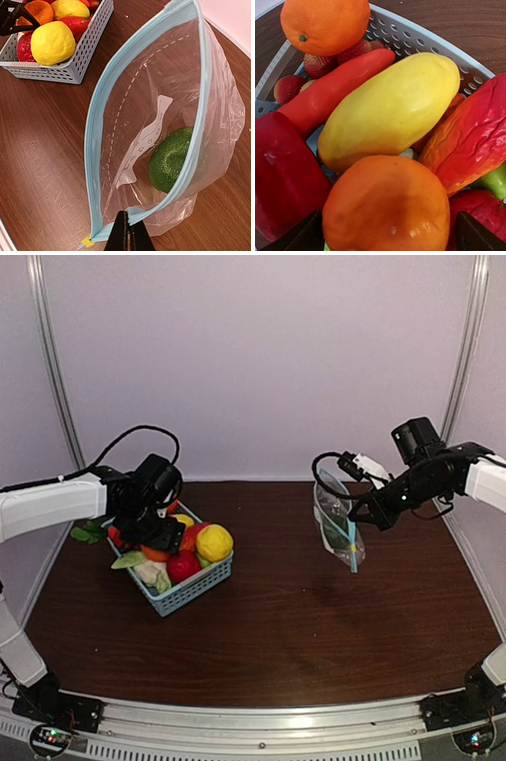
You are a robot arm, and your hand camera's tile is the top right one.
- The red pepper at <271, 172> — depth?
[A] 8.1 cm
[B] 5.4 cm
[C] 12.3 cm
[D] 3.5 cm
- A
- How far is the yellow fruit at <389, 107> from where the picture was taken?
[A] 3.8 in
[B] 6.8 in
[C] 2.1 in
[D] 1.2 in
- A
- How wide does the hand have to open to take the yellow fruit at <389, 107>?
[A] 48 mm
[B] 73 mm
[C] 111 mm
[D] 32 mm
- A
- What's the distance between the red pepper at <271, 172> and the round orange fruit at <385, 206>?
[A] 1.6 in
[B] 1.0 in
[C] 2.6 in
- C
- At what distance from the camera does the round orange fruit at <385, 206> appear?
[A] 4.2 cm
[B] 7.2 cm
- B
